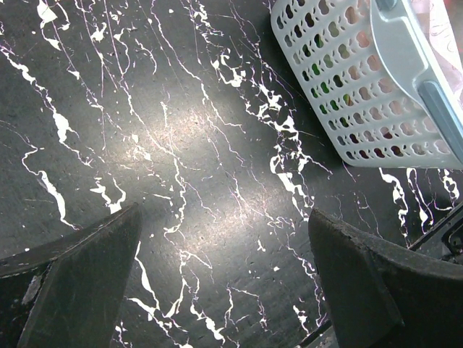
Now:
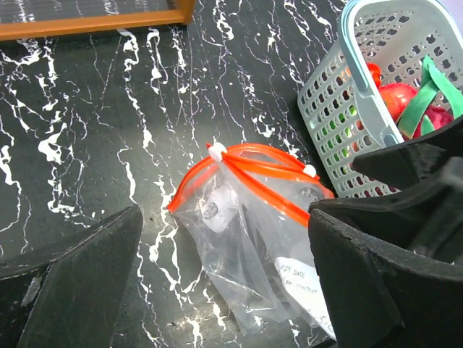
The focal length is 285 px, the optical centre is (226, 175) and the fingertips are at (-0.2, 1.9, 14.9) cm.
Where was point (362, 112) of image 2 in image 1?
[381, 44]
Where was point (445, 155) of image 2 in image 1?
out of view
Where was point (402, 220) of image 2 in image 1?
out of view
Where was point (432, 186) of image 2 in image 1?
out of view
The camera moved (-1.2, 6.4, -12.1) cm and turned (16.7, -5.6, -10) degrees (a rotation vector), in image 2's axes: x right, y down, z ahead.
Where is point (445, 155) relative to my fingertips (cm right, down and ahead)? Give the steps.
In image 1: out of view, so can't triangulate
Depth ~ 22.4 cm
Right of the camera ~ 17.6 cm
Down from the camera ~ -1.6 cm
From the fingertips = (right, down, depth) - fingertips = (17.6, -1.6, 22.4) - (-0.2, 1.9, 14.9) = (17.8, -3.5, 7.5) cm
Between the fingers? no
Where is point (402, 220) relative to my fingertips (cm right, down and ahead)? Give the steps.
In image 1: out of view, so can't triangulate
Depth ~ 17.0 cm
Right of the camera ~ 10.7 cm
Down from the camera ~ 2.7 cm
From the fingertips = (right, down, depth) - fingertips = (10.7, 2.7, 17.0) - (-0.2, 1.9, 14.9) = (10.9, 0.8, 2.1) cm
Between the fingers? no
